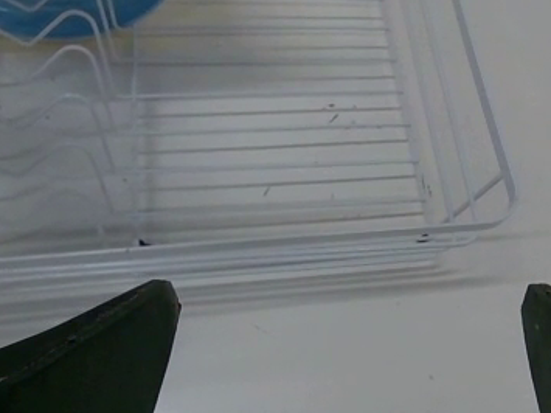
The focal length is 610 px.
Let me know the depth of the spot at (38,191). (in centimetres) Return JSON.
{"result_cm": 42.9}

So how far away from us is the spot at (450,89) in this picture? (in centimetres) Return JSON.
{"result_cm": 48.4}

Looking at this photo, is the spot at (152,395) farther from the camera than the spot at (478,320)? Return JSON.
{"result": false}

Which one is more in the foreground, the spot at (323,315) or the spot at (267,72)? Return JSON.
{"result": "spot at (323,315)"}

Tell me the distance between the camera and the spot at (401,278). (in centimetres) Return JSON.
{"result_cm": 41.4}

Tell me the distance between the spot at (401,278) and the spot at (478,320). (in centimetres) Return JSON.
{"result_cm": 6.1}

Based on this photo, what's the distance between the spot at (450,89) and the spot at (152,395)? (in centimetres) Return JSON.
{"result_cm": 40.5}

